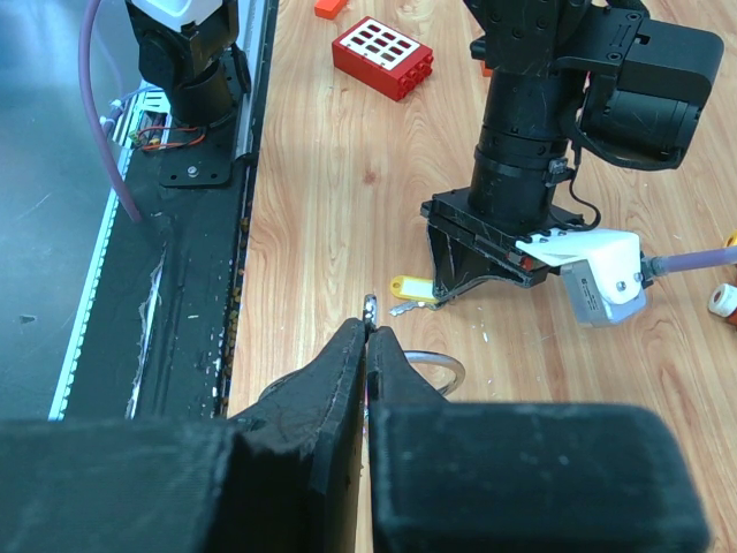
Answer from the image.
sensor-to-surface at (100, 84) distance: 57.4 cm
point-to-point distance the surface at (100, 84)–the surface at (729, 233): 68.9 cm
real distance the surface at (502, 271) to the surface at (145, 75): 36.9 cm
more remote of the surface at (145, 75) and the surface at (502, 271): The surface at (145, 75)
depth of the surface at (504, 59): 26.0 cm
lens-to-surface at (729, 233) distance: 45.8 cm
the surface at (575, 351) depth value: 40.7 cm
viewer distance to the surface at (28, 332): 42.7 cm
